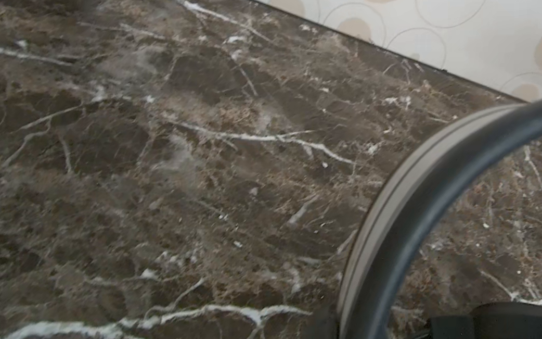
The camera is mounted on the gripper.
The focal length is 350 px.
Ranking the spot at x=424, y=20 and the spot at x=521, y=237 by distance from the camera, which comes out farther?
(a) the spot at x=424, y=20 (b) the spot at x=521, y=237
(a)
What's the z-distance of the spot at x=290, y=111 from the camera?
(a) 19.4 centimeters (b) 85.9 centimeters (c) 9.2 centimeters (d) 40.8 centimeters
(d)
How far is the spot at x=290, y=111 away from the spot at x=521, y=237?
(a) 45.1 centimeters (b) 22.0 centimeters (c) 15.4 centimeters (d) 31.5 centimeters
(d)
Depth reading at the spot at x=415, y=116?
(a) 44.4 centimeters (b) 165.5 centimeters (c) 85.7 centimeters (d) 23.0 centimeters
(a)
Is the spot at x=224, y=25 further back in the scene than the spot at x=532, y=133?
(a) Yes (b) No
(a)
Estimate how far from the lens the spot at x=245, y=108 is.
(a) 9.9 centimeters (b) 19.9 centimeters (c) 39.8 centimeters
(c)
